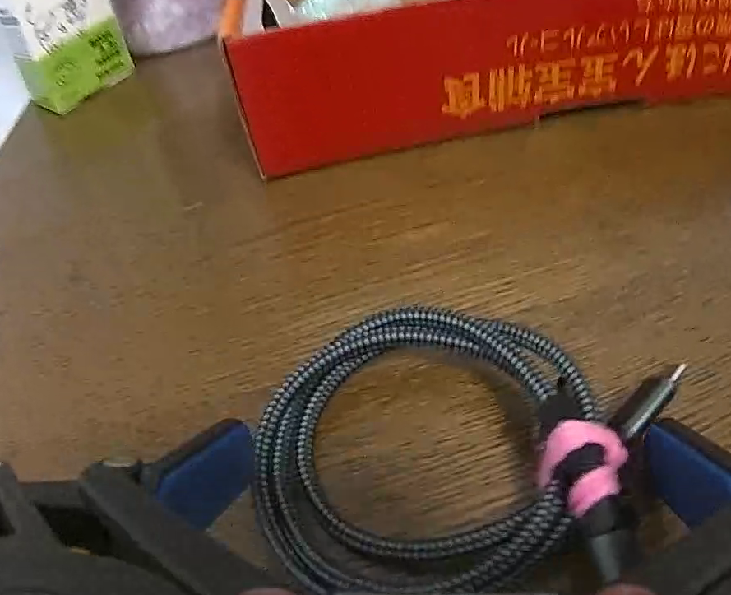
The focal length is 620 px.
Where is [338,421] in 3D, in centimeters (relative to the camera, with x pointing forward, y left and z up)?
(18.1, 0.9, -3.7)

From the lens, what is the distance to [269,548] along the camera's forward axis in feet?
0.501

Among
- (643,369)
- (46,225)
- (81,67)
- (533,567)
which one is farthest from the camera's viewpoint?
(81,67)

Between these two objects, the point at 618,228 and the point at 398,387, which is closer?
the point at 398,387

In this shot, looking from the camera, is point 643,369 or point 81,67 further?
point 81,67

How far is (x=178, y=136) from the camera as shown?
0.336 meters

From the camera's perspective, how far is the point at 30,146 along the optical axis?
382mm

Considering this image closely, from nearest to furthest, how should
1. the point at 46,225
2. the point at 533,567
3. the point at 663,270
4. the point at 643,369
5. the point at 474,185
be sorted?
the point at 533,567 < the point at 643,369 < the point at 663,270 < the point at 474,185 < the point at 46,225

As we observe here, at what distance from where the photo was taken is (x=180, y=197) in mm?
288

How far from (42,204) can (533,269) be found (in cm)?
27.1

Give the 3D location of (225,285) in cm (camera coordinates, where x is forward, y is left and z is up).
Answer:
(23.6, 5.5, 0.4)

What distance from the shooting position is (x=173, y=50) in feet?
1.484

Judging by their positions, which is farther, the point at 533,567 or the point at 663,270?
the point at 663,270

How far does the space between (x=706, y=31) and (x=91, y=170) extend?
343mm

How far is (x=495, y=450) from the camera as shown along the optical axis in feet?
0.539

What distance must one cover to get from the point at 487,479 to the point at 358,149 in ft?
0.554

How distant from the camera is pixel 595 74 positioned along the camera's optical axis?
0.260m

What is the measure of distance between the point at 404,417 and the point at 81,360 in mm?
131

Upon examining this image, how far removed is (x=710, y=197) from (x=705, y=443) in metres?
0.147

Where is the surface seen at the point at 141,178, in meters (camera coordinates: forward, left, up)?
(0.311, 0.122, 0.062)

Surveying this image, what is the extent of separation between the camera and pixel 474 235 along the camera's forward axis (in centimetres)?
23.0

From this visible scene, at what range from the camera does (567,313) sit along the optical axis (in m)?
0.195

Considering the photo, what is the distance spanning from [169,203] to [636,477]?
238 mm
